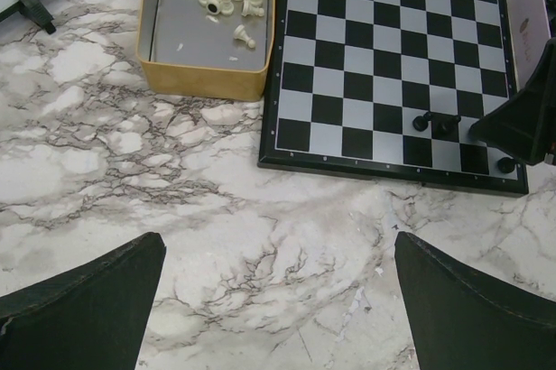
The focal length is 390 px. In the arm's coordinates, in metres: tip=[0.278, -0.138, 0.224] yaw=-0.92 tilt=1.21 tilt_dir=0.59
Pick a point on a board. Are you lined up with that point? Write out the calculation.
Board: pixel (393, 47)
Where the gripper would land if lowered straight down: (247, 288)
Error right in the image ≈ 0.147 m
Error up in the image ≈ 0.254 m
Image right, in the arm's axes = (cos(yaw), sin(yaw)) = (cos(-0.92), sin(-0.92)) = (0.606, -0.796)
Image up, in the arm's axes = (-sin(yaw), cos(yaw)) = (0.796, 0.606)
Move = error right × image right + error up × image up = 0.147 × (0.606, -0.796) + 0.254 × (0.796, 0.606) = (0.291, 0.037) m
New position = tip + move = (0.278, -0.138) + (0.291, 0.037) = (0.569, -0.101) m
Distance to move = √(0.291² + 0.037²) = 0.293 m
Lined up (within 0.02 m)? 0.293 ≥ 0.02, so no
